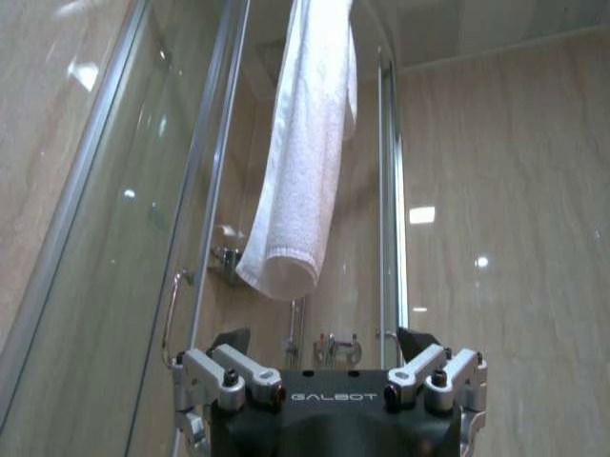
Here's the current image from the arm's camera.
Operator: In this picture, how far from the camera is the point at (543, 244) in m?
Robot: 1.24 metres
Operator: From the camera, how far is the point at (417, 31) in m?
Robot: 1.61 metres
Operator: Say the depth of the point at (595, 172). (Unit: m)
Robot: 1.30 metres
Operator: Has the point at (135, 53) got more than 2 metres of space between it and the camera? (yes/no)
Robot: no
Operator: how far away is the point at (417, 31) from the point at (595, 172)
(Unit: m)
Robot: 0.93 metres
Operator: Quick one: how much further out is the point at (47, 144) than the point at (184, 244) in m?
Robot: 0.12 metres
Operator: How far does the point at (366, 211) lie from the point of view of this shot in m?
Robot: 1.50 metres
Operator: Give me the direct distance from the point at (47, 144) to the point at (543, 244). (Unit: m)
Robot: 1.70 metres
